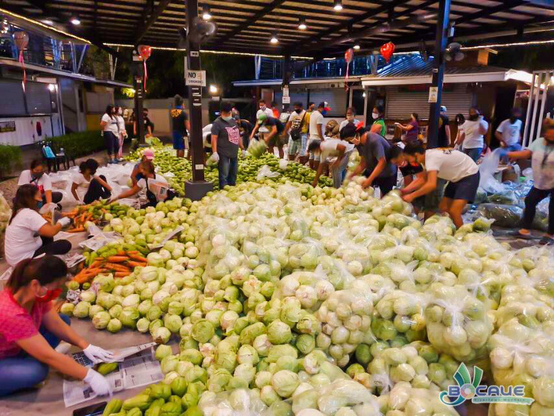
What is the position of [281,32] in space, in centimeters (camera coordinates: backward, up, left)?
(-1171, 510, -12)

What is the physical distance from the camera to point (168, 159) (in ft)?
34.8

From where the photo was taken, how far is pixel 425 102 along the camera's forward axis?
16.7 m

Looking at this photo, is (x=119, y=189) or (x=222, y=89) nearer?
(x=119, y=189)

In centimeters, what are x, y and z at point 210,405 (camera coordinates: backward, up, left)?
(-212, -104, 35)

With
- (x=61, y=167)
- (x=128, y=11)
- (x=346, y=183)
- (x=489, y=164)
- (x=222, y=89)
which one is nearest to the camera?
(x=346, y=183)

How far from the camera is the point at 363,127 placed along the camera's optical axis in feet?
22.7

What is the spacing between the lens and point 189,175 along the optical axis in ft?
28.6

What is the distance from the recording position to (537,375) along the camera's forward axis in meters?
2.06

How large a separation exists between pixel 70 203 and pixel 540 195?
8197mm

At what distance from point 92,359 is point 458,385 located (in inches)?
98.6

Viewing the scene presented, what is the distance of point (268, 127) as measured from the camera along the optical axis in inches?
430

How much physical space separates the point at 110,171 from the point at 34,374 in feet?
21.7

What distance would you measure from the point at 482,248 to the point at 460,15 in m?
8.68

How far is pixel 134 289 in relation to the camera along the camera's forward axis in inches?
149

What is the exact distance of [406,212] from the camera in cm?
469

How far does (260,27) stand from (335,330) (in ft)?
33.9

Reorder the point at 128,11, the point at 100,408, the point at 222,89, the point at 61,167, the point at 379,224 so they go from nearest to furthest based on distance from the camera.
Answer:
the point at 100,408 < the point at 379,224 < the point at 128,11 < the point at 61,167 < the point at 222,89

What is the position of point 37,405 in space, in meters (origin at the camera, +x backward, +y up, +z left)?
(-2.72, -1.33, 1.61)

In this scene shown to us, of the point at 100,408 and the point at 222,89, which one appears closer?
the point at 100,408

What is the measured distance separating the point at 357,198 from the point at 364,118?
13584 mm

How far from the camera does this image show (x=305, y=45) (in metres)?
13.2

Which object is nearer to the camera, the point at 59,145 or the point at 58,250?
the point at 58,250
